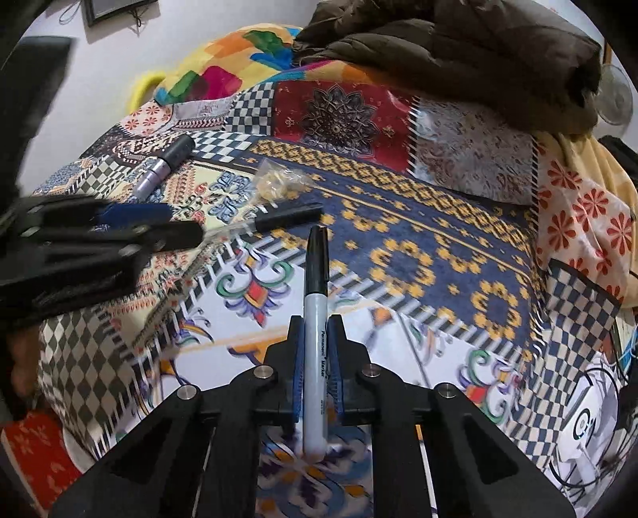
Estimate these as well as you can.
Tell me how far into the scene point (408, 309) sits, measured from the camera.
130 mm.
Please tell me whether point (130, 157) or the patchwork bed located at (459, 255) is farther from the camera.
Point (130, 157).
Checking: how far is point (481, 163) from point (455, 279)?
165 mm.
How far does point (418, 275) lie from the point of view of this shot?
142 mm.
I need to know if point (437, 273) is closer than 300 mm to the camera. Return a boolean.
True
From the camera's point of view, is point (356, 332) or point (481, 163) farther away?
Point (481, 163).
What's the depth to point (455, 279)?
138 mm.
